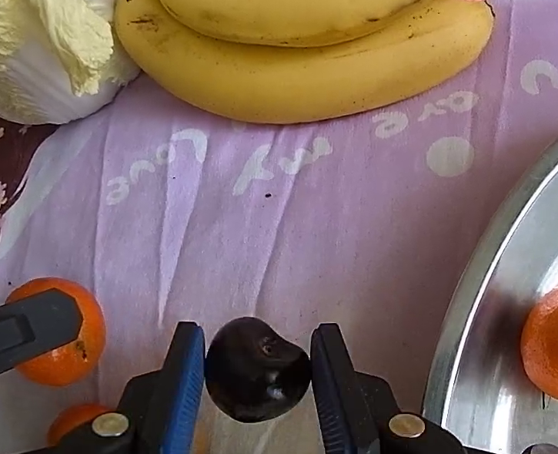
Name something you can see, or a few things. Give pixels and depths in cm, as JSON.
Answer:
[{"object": "steel tray", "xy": [488, 283], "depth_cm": 13.1}, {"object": "dark cherry", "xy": [255, 368], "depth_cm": 11.8}]

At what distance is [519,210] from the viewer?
0.439 ft

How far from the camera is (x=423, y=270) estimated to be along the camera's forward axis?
0.167m

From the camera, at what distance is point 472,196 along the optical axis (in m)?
0.169

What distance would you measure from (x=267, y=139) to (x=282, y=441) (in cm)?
12.8

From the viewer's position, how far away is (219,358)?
0.122m

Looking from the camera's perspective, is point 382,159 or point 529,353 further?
point 382,159

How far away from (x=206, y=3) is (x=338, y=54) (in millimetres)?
57

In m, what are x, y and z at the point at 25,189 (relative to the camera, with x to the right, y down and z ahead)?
(-0.146, -0.021, 0.245)

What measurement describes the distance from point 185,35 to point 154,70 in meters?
0.022

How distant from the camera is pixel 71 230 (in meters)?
0.221

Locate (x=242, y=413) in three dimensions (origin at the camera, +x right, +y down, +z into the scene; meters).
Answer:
(-0.010, 0.051, 0.121)

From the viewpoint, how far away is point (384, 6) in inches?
6.27

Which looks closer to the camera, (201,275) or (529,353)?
(529,353)

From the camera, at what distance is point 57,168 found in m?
0.241

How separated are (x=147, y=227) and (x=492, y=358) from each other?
0.153 meters

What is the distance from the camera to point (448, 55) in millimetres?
184

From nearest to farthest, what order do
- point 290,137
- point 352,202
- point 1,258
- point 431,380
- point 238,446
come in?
point 431,380
point 238,446
point 352,202
point 290,137
point 1,258
